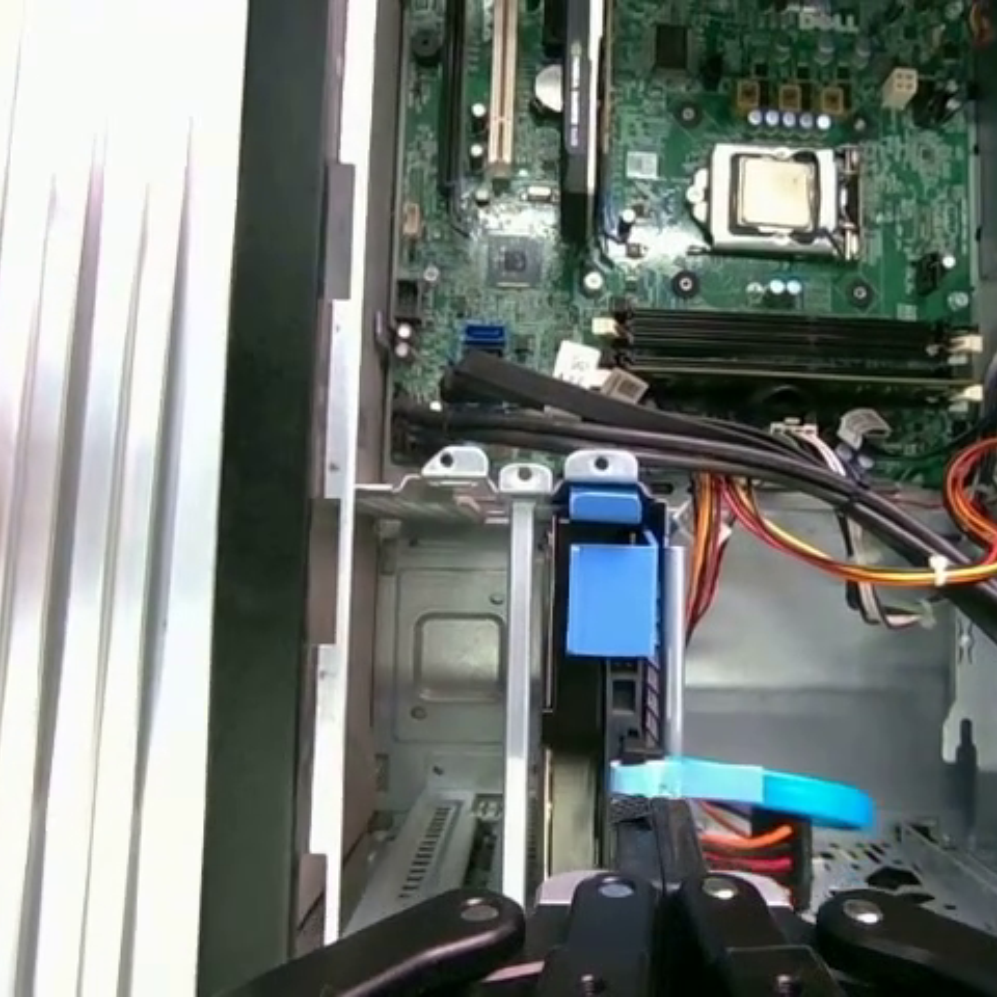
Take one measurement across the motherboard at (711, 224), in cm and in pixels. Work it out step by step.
True size ≈ 24.7 cm
Opposite edges: (397, 224), (973, 224)
Size in the image = 973 − 397 = 576 px
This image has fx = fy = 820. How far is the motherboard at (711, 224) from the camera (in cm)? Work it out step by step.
Distance = focal length × true size ÷ size in the image = 820 × 24.7 ÷ 576 = 35.2 cm
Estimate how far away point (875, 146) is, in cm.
35.4
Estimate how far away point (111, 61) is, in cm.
35.5
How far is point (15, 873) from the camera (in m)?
0.328
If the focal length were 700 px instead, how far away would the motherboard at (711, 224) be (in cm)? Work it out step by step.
Distance = focal length × true size ÷ size in the image = 700 × 24.7 ÷ 576 = 30.0 cm
